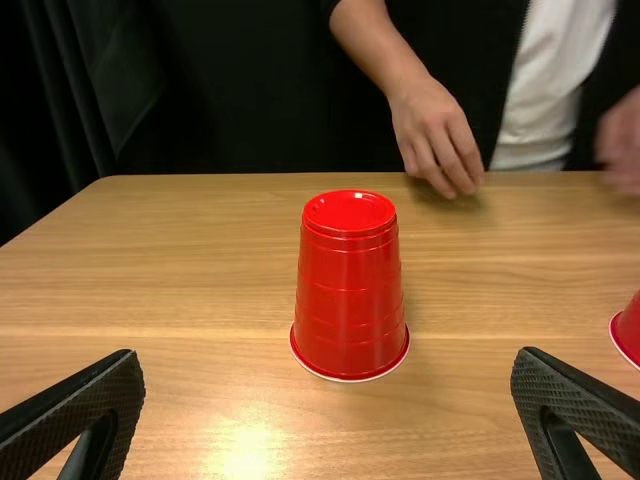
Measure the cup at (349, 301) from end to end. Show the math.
True size ~ 13.6 cm
Edges: (349, 190), (349, 381)
Size in pixels = 381 - 190 = 191 px
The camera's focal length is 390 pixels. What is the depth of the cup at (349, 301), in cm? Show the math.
Distance from the camera = focal length * true size / size in pixels = 390 * 13.6 / 191 = 27.8 cm
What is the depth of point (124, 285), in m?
0.384
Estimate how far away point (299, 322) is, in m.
0.289
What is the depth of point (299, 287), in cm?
27.8
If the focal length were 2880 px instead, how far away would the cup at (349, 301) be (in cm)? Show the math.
Distance from the camera = focal length * true size / size in pixels = 2880 * 13.6 / 191 = 205.1 cm
